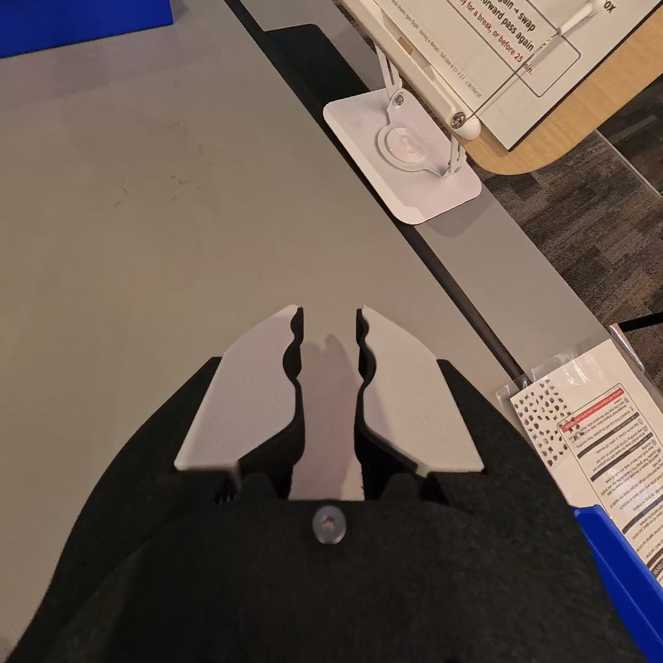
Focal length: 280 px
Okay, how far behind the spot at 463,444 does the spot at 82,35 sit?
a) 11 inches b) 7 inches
a
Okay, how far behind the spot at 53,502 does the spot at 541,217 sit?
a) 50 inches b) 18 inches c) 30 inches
a
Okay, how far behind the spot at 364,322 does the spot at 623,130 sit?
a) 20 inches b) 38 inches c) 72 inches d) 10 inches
c
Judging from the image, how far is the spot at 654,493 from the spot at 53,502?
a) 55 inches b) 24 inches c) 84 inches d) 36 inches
b
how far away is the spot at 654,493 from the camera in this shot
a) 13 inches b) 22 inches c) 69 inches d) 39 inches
a
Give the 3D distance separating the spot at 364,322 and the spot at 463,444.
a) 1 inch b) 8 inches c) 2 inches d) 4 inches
c
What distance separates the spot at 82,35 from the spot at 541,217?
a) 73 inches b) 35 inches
a
